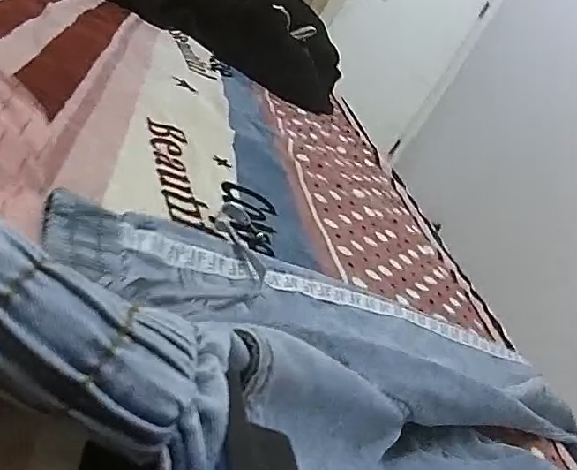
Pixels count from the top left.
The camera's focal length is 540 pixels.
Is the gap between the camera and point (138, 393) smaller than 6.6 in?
yes

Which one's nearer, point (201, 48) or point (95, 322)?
point (95, 322)

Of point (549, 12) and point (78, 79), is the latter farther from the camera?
no

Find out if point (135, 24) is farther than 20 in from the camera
yes

